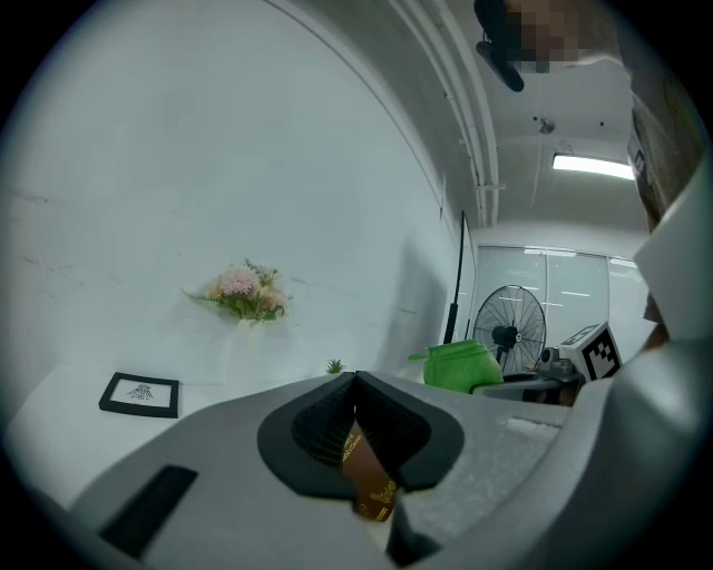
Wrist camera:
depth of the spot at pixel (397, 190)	88.3cm
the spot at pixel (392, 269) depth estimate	89.1cm
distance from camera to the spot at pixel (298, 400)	6.8cm
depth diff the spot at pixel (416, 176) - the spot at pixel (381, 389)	101.5cm
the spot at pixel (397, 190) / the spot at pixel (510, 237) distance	288.2cm
